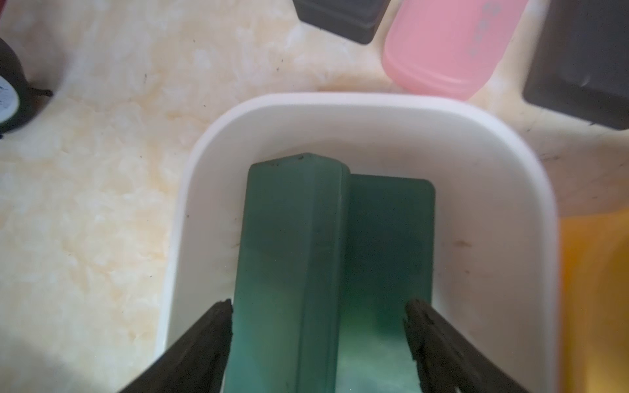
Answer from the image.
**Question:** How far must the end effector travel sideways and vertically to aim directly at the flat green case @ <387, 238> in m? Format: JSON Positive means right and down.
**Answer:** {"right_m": 0.035, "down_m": -0.011}

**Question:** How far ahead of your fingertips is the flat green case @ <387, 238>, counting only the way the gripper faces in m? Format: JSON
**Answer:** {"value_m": 0.039}

